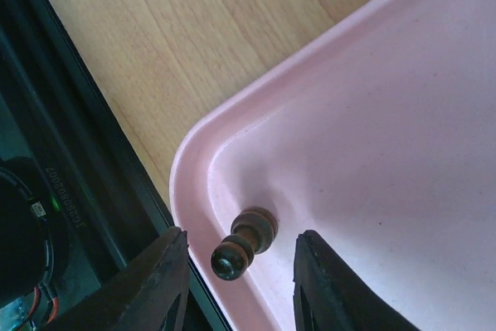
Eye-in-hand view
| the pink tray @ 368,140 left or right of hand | right |
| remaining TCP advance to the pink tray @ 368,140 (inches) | 0.6 |
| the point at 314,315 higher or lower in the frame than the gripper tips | lower |
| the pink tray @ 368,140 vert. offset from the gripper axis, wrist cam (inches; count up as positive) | +1.1 |
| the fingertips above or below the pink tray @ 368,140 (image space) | below |
